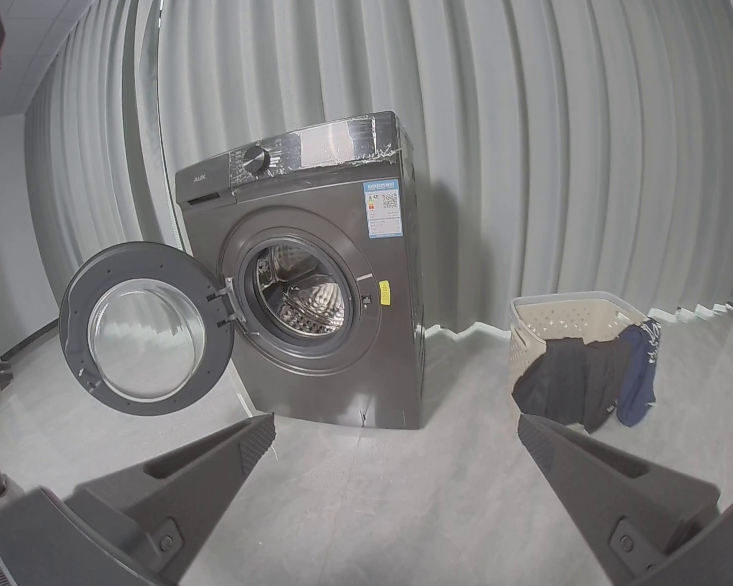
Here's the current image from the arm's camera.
Question: Point (x=307, y=513) is how far from the camera?
A. 53.9 cm
B. 37.3 cm
Answer: A. 53.9 cm

Question: Which lies at a shorter distance from the camera: point (x=340, y=393) or point (x=364, y=145)?
A. point (x=364, y=145)
B. point (x=340, y=393)
Answer: A. point (x=364, y=145)

Question: The basket at pixel (x=575, y=317) — depth?
A. 68.9 cm
B. 41.1 cm
Answer: A. 68.9 cm

Question: Point (x=237, y=255) — depth?
A. 94.4 cm
B. 142.2 cm
C. 62.6 cm
Answer: C. 62.6 cm

Question: What's the depth to point (x=272, y=333)?
A. 70.7 cm
B. 130.6 cm
Answer: A. 70.7 cm

Question: Tell me the distance between the basket at pixel (x=575, y=317) and point (x=492, y=468).
A. 53.5 cm
B. 105.1 cm
C. 13.9 cm
D. 27.3 cm
Answer: A. 53.5 cm

Question: Point (x=158, y=269) — depth?
A. 75.7 cm
B. 52.8 cm
C. 36.9 cm
Answer: B. 52.8 cm

